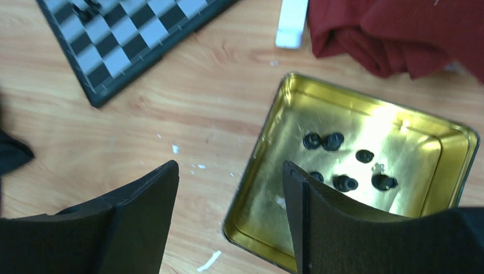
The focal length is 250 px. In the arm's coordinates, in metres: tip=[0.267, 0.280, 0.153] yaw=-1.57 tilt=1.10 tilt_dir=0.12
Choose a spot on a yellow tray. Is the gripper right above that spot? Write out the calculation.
Yellow tray: pixel (422, 145)
Spot straight below the gripper: (260, 178)
Gap right in the image ≈ 0.167 m
Gap up in the image ≈ 0.032 m
Image right, in the arm's axes = (cos(yaw), sin(yaw)) = (cos(-1.57), sin(-1.57)) = (0.001, -1.000)
Image up, in the arm's axes = (-sin(yaw), cos(yaw)) = (1.000, 0.001)
Move = gap right × image right + gap up × image up = 0.167 × (0.001, -1.000) + 0.032 × (1.000, 0.001) = (0.032, -0.167) m
Goal = tip + move = (0.267, 0.280) + (0.032, -0.167) = (0.299, 0.113) m
Distance to move = √(0.032² + (-0.167)²) = 0.170 m
Lined up (within 0.02 m)? 0.170 ≥ 0.02, so no
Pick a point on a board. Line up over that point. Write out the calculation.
Board: pixel (113, 45)
Spot straight below the gripper: (260, 178)
Gap right in the image ≈ -0.193 m
Gap up in the image ≈ 0.176 m
Image right, in the arm's axes = (cos(yaw), sin(yaw)) = (cos(-1.57), sin(-1.57)) = (0.001, -1.000)
Image up, in the arm's axes = (-sin(yaw), cos(yaw)) = (1.000, 0.001)
Move = gap right × image right + gap up × image up = -0.193 × (0.001, -1.000) + 0.176 × (1.000, 0.001) = (0.176, 0.193) m
Goal = tip + move = (0.267, 0.280) + (0.176, 0.193) = (0.443, 0.473) m
Distance to move = √(0.176² + 0.193²) = 0.261 m
Already lined up (within 0.02 m)? 0.261 ≥ 0.02, so no
